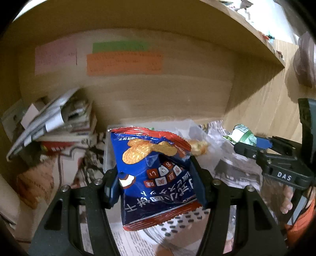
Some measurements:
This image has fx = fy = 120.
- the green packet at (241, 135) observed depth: 0.155 metres
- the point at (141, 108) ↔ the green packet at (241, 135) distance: 0.284 metres
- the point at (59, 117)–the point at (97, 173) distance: 0.156 metres
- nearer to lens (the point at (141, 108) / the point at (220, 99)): The point at (141, 108)
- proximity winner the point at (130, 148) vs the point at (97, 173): The point at (130, 148)
